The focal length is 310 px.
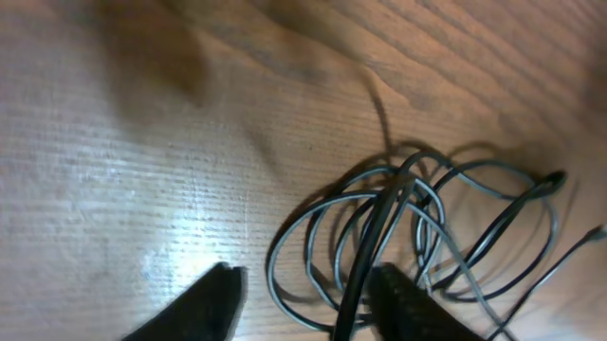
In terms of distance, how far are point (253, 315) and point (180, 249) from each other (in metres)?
0.07

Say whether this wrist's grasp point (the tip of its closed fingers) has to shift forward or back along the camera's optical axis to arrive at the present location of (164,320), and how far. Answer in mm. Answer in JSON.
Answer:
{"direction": "back", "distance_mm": 35}

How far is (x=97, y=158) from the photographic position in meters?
0.12

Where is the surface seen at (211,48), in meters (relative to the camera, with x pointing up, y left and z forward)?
(0.050, 0.038, 0.125)

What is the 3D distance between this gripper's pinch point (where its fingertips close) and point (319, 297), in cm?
12.4

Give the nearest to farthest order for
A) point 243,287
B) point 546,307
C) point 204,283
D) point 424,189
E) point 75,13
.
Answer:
1. point 204,283
2. point 75,13
3. point 243,287
4. point 424,189
5. point 546,307

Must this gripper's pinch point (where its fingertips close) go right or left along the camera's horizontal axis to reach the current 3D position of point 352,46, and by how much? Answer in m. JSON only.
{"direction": "right", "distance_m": 0.023}

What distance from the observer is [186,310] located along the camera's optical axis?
0.06 metres

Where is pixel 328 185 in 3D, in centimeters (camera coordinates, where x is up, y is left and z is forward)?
(-0.8, -1.3, 17.4)

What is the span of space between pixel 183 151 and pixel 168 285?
0.07m

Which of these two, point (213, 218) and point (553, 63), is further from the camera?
point (553, 63)

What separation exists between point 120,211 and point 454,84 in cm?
19.0

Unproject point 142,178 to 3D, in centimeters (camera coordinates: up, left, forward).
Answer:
(-0.3, 7.1, 13.3)

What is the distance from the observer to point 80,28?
0.11 metres

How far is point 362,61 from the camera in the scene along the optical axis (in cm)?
15.3

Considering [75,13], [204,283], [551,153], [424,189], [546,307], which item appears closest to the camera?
[204,283]

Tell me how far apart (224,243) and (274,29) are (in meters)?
0.11

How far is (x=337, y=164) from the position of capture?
0.17 m

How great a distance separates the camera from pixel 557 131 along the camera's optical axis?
243mm

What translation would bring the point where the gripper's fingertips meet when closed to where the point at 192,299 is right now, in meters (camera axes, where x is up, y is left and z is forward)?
(0.005, 0.025, -0.027)

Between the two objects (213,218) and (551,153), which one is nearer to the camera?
(213,218)

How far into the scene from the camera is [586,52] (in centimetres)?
21.9

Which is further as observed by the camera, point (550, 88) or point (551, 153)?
point (551, 153)

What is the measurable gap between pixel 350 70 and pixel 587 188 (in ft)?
0.99

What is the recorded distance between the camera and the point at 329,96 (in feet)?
0.50

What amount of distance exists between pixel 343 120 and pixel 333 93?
1.6 cm

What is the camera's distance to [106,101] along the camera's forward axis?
11.7 centimetres
